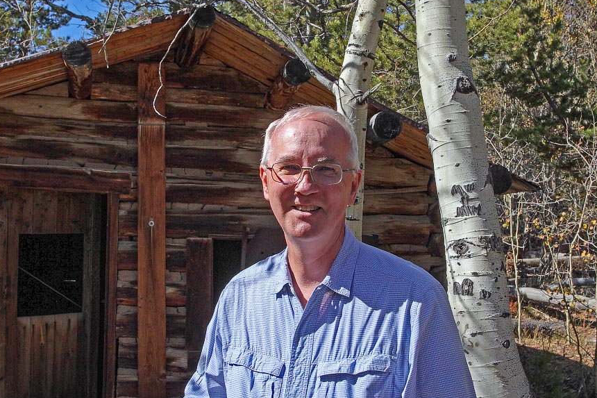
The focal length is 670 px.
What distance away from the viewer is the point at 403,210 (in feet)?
22.3

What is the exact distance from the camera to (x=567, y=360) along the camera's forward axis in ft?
30.9

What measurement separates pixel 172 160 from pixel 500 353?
3.98 metres

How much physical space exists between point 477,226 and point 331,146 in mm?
1391

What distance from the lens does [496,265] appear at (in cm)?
303

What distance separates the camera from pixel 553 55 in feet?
38.6

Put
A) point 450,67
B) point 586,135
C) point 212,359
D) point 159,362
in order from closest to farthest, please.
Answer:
point 212,359 → point 450,67 → point 159,362 → point 586,135

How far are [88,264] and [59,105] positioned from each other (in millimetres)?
1787

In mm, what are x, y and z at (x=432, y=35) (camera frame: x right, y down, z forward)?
(644, -786, 3224)

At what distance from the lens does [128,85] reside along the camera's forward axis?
6.17m

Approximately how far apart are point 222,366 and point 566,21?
15758 mm

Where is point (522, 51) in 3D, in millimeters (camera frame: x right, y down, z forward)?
(3724, -2448, 11131)

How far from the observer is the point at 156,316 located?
6.07 m

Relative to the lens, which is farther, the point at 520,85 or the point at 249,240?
the point at 520,85

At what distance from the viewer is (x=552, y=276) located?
1279 cm

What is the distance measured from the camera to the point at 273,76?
6.27 metres

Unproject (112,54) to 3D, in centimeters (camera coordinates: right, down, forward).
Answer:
(-161, -125, 581)

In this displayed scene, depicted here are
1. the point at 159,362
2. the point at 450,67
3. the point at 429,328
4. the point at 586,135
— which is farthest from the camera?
the point at 586,135

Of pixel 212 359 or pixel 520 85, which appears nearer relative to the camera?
pixel 212 359

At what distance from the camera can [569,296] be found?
37.3 ft

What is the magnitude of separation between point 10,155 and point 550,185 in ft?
35.4

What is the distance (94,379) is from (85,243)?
4.57ft
